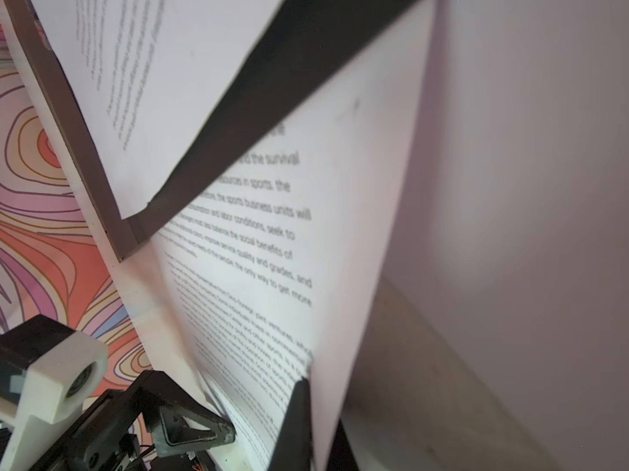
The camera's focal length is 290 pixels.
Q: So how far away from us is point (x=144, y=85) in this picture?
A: Close to 97 mm.
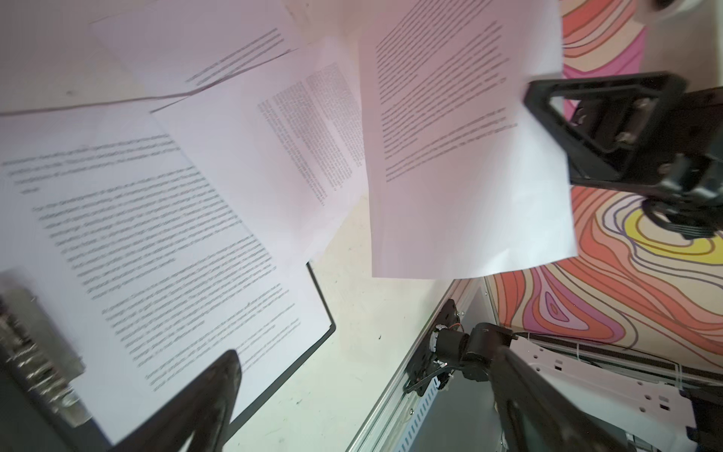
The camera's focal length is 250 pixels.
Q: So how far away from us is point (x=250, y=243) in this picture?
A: Close to 287 mm.
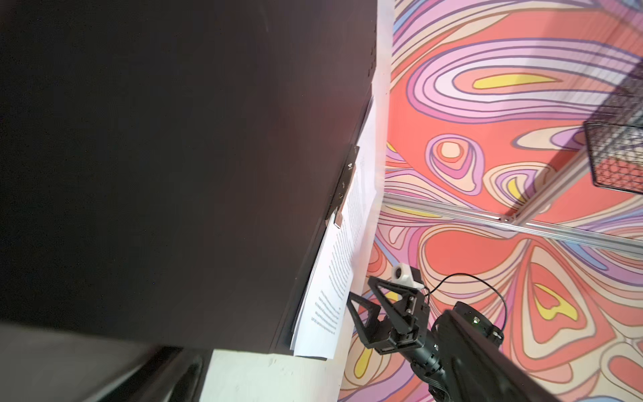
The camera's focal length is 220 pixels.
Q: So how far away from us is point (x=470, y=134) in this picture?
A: Close to 585 mm.
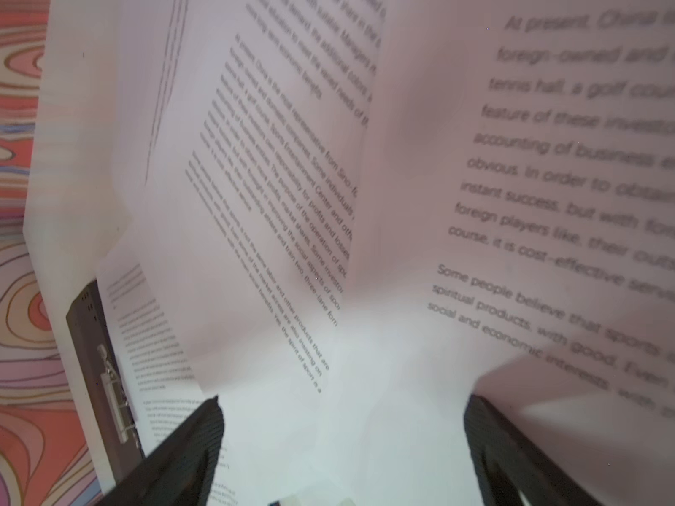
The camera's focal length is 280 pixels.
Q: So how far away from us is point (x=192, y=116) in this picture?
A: Close to 165 mm.
